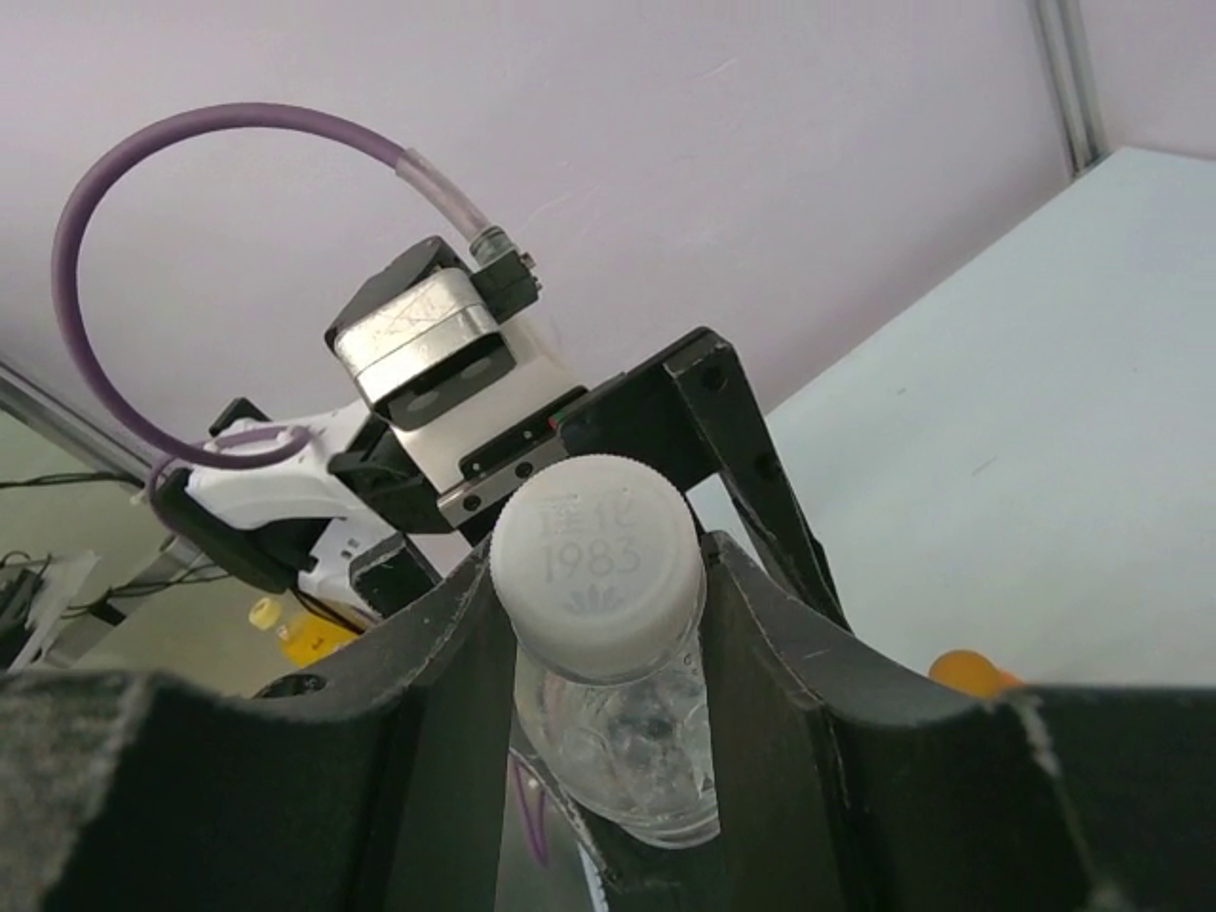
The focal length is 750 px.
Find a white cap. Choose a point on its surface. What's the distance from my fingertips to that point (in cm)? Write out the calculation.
Where the fingertips would meet: at (610, 544), depth ≈ 14.9 cm
White cap: at (597, 570), depth ≈ 11.3 cm
Ahead = object depth − fingertip depth = 11.3 − 14.9 = -3.6 cm
Right of the fingertips ≈ -0.2 cm
Down from the fingertips ≈ 0.0 cm
Straight-line distance = √(ahead² + right² + down²) = √((-3.6)² + (-0.2)² + 0.0²) = 3.6 cm
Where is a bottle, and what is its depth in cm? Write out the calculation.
Position in the image: (306, 637)
Edges: (287, 657), (307, 612)
Size in pixels = √((307 − 287)² + (657 − 612)²) = 49 px
Physical size ≈ 4.9 cm
Depth = focal length × physical size ÷ size in pixels = 750 × 4.9 ÷ 49 = 75.0 cm
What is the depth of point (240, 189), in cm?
64.1
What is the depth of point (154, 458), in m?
0.727
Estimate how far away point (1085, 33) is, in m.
0.762
